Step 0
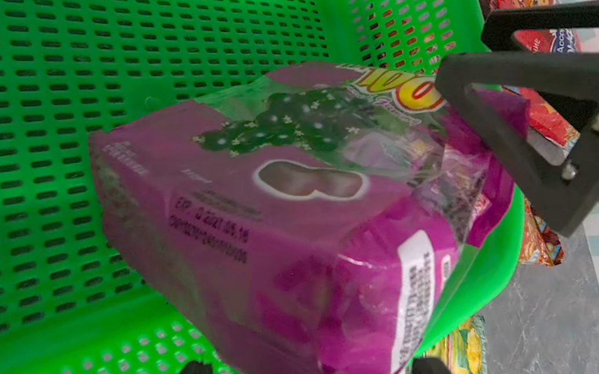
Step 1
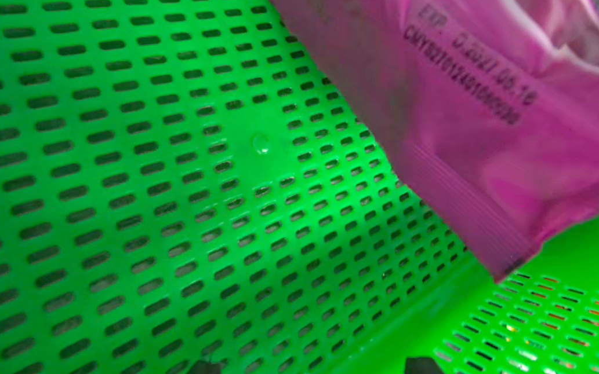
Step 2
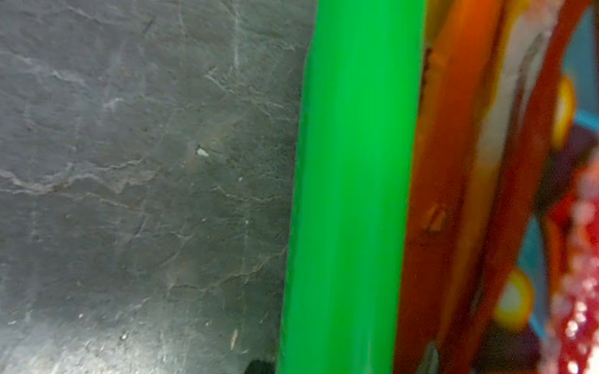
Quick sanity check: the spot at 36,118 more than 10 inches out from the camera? No
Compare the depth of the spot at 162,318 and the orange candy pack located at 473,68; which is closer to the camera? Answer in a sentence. The orange candy pack located at 473,68 sits closer.
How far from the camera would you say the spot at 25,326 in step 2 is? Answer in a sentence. Its depth is about 4.8 inches.
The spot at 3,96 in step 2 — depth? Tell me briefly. 4.4 inches from the camera.
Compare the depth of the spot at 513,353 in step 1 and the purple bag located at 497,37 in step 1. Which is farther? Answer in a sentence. That would be the spot at 513,353 in step 1.
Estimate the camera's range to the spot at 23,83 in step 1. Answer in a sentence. It's about 4.8 inches away.
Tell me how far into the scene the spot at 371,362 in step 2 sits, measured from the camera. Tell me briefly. Maybe 2.4 inches.
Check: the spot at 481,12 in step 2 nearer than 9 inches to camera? Yes
